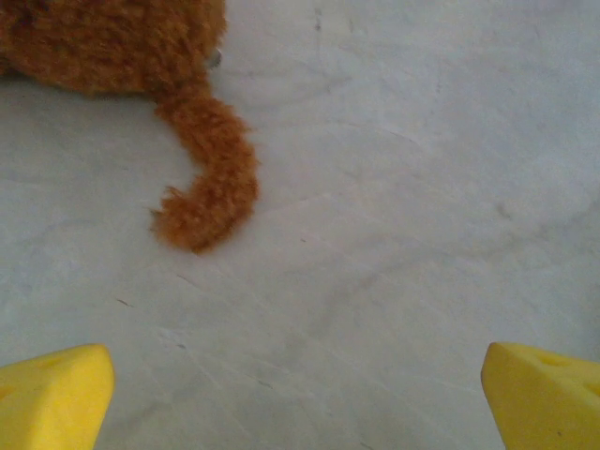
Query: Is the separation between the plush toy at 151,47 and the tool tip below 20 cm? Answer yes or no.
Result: yes
